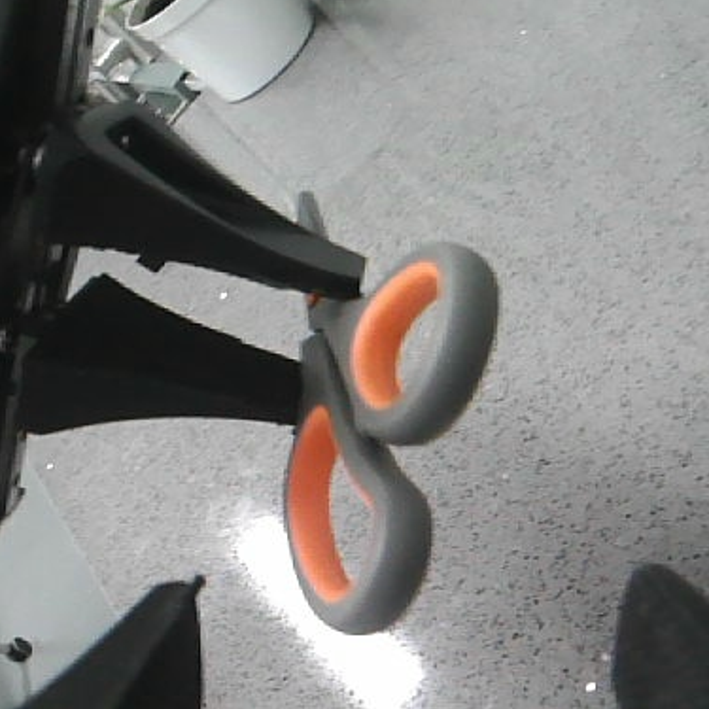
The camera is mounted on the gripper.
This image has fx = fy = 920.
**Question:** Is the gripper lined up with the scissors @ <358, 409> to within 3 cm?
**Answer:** yes

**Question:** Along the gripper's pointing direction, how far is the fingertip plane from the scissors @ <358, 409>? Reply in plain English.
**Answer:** Along where the gripper points, the separation between its tips and the scissors @ <358, 409> is 6.0 cm.

